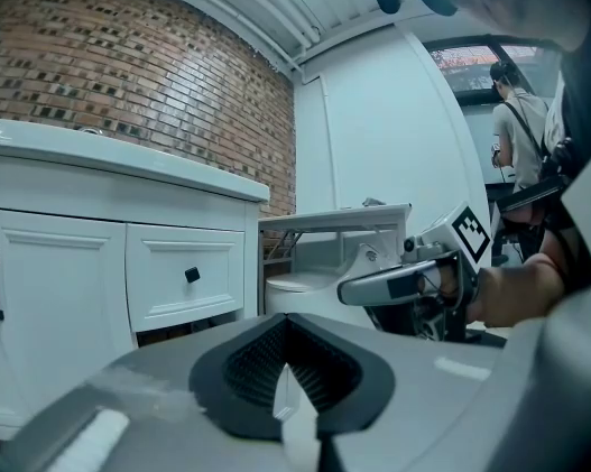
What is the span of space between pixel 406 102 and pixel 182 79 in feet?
5.123

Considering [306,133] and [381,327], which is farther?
[306,133]

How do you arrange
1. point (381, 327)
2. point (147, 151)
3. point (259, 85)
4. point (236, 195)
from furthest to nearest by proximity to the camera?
point (259, 85)
point (236, 195)
point (147, 151)
point (381, 327)

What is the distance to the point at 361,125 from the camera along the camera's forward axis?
115.6 cm

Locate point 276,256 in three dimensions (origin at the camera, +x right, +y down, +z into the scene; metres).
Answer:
(-0.126, 0.136, 1.120)

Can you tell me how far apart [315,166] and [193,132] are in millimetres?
962

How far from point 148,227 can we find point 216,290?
8.83 inches

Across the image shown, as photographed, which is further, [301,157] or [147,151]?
[301,157]

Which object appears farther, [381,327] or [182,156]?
[182,156]

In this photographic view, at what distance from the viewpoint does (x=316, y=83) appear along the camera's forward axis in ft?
4.471

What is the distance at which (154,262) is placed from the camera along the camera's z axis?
0.275 m

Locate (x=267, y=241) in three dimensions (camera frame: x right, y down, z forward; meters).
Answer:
(-0.174, 0.036, 1.044)

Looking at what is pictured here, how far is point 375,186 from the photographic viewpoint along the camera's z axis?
1115 millimetres

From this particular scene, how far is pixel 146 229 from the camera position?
10.30 inches

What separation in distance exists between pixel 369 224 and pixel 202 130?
100.0 centimetres

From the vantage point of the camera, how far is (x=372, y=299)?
0.157 m

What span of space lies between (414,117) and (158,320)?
170.2cm

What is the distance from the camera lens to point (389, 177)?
1.065 meters

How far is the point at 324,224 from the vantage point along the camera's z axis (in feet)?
2.426

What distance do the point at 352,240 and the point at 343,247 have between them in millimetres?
80

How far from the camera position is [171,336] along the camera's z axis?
60.7cm

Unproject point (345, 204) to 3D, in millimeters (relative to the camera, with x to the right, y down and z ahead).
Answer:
(372, -227, 1216)

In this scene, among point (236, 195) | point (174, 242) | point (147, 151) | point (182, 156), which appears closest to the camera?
point (147, 151)
